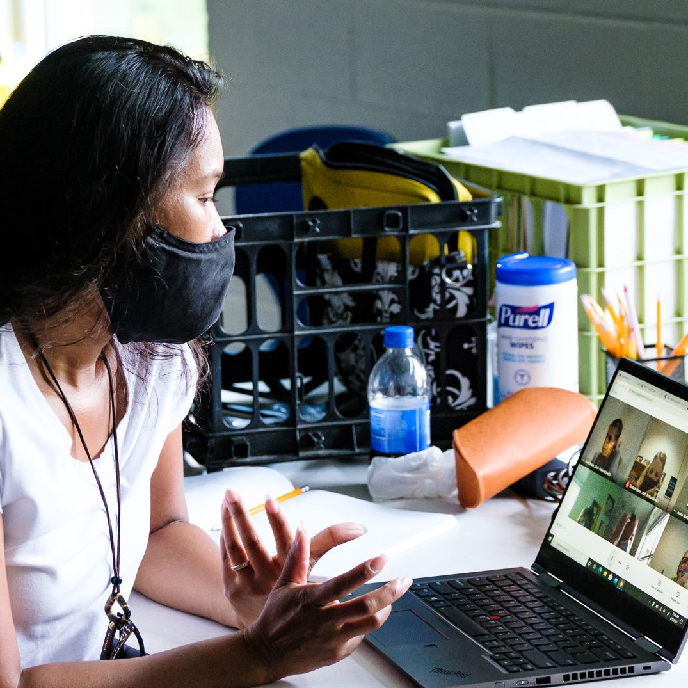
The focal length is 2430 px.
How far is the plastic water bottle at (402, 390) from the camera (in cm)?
273.1
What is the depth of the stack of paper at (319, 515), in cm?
261.4
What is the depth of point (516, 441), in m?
2.649
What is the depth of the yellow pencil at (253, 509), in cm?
267.1
